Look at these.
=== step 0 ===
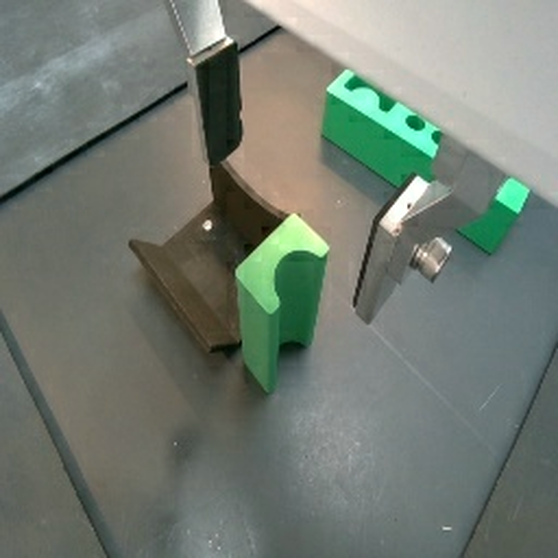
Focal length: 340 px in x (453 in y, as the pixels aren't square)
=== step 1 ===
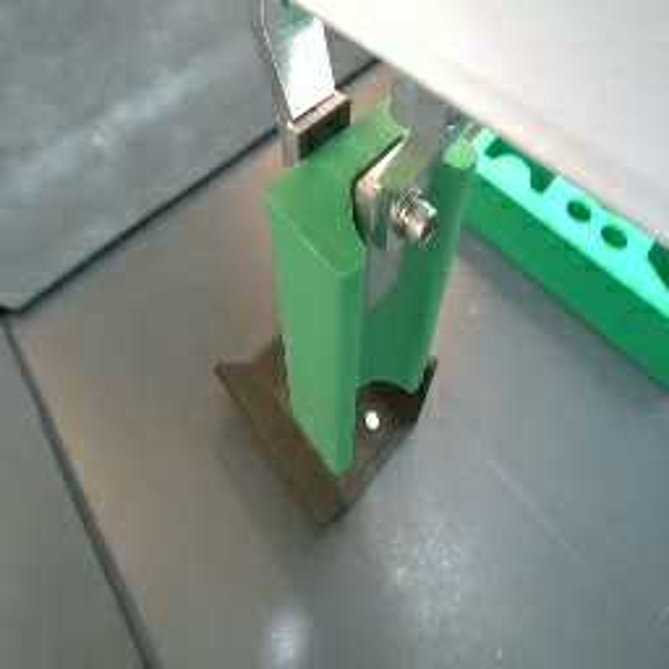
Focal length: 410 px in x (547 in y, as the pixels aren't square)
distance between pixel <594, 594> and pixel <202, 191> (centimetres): 42.9
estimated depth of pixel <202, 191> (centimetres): 43.0
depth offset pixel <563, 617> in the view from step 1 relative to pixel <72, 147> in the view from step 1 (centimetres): -10.6
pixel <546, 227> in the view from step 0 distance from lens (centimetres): 38.1
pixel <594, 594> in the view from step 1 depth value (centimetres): 27.7
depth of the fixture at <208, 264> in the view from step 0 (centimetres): 34.6
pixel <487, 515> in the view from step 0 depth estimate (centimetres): 24.8
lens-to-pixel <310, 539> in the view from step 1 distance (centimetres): 29.3
